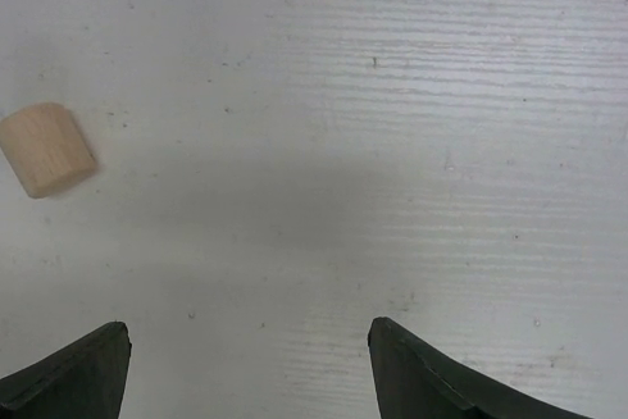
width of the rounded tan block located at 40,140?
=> Just about 1.1 in.
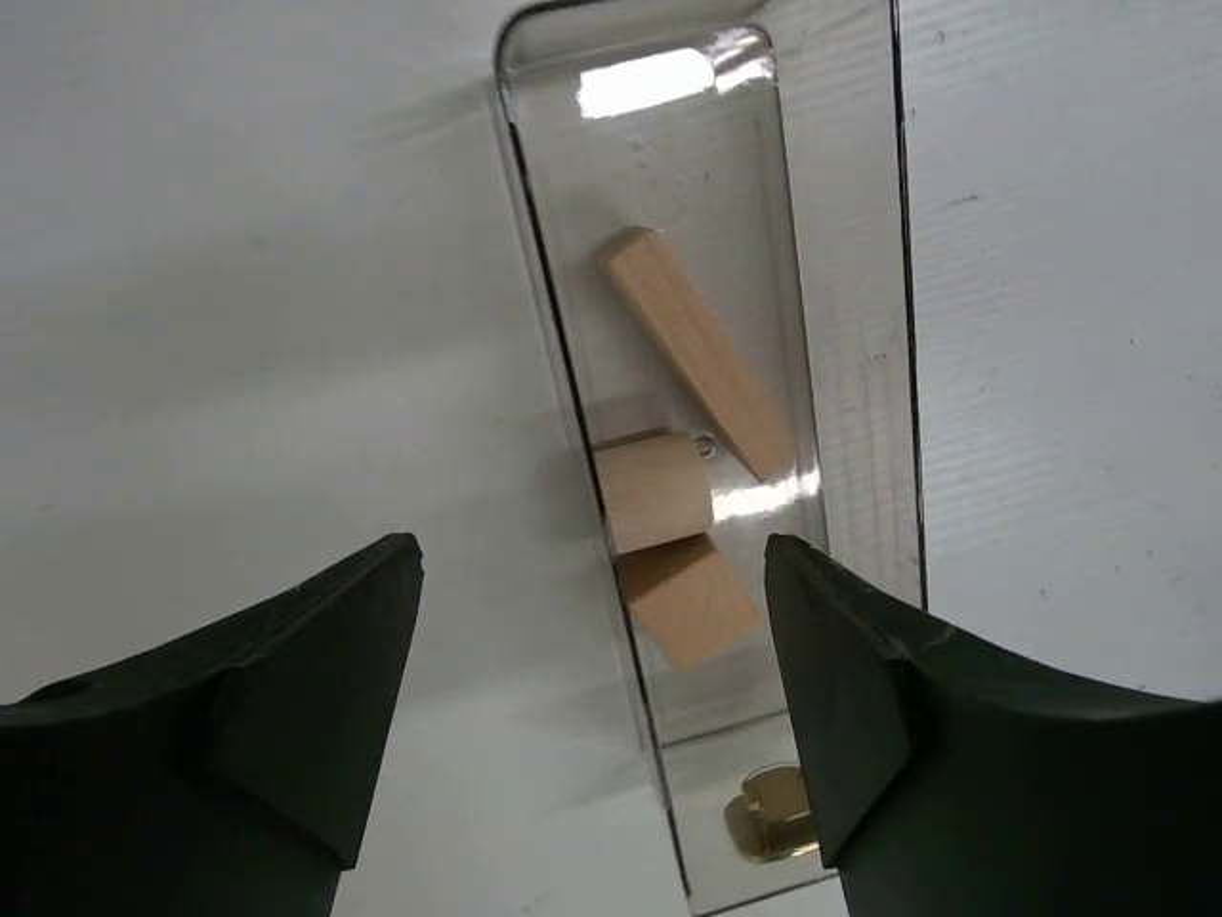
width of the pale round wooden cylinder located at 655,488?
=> Just about 1.1 in.
